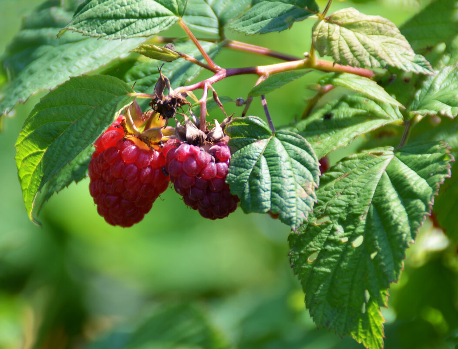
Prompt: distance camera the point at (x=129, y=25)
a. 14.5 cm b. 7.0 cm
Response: a.

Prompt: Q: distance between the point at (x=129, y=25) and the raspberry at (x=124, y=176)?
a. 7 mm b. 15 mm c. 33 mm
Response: c.

